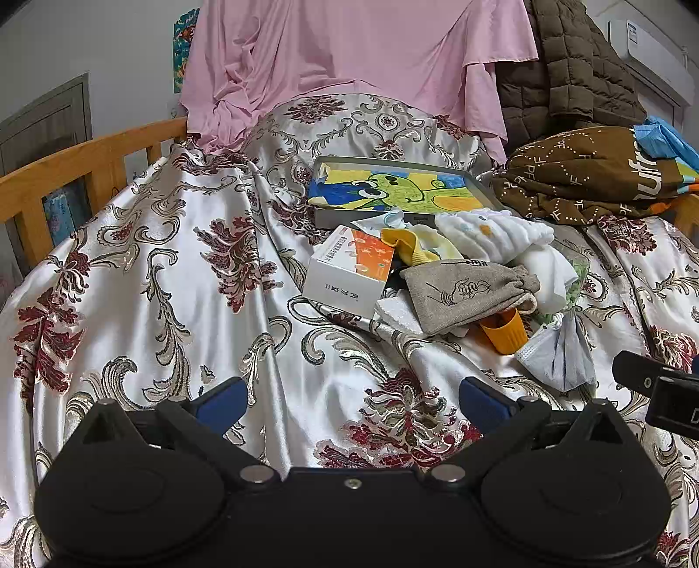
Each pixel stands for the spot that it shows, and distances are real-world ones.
The distance from the point at <520, 431> to the point at <553, 126> is 96.6 centimeters.
The z-distance from the camera to the point at <529, 320> is 31.1 centimeters.
The segment joining the point at <383, 175> and the point at <529, 320> has a length of 47.8 centimeters.
